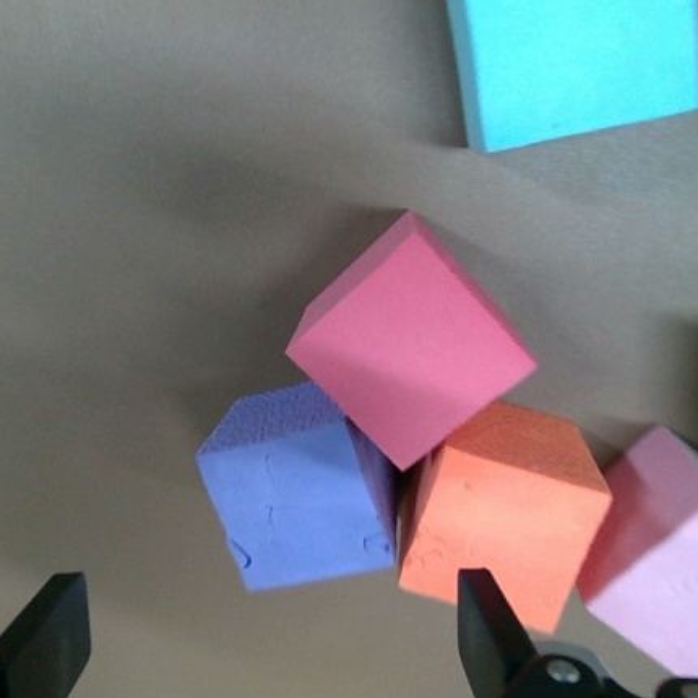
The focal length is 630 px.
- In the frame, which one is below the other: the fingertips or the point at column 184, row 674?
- The point at column 184, row 674
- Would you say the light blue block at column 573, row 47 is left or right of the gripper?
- Right
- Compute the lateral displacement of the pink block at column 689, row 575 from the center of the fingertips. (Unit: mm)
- Right by 138mm
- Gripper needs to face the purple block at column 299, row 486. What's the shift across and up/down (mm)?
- Right by 6mm / up by 5mm
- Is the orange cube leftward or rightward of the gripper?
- Right
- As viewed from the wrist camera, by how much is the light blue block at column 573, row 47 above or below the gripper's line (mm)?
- Up by 142mm
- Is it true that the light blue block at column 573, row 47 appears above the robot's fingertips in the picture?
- Yes
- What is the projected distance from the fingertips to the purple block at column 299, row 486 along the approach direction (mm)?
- 60mm
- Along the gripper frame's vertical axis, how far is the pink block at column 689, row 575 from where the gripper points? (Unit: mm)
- Down by 21mm
